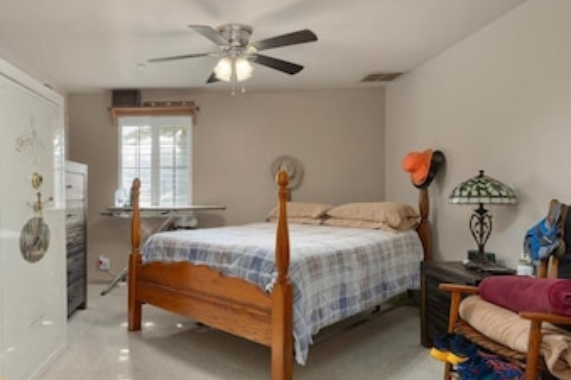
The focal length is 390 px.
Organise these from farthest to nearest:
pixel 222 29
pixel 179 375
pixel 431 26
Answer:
pixel 431 26 > pixel 222 29 > pixel 179 375

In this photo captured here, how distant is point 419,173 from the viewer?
4.06 m

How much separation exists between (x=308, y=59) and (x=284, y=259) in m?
2.30

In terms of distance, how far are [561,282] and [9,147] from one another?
9.03ft

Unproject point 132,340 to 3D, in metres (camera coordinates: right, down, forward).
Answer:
(-1.21, 1.17, 2.82)

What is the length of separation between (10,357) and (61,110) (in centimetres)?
158

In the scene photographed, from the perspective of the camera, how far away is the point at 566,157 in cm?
277

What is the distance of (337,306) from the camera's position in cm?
265

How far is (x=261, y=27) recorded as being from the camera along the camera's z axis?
298 centimetres

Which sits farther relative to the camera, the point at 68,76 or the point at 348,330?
the point at 68,76

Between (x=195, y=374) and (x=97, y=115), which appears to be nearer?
(x=195, y=374)

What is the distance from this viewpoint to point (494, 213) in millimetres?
3398

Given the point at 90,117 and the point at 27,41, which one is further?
the point at 90,117

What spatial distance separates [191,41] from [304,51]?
1048mm

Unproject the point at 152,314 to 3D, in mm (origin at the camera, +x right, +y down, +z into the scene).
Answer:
(-1281, 1183, 3468)

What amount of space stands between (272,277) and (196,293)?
2.21 feet

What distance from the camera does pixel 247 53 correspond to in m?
2.91

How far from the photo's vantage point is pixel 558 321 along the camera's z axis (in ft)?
6.47

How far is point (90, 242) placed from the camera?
4488 mm

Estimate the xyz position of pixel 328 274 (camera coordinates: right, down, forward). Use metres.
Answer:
(0.22, 0.54, 2.62)

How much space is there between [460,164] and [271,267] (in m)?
2.20

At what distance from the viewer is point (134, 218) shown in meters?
3.02

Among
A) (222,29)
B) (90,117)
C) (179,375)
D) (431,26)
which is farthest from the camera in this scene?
(90,117)
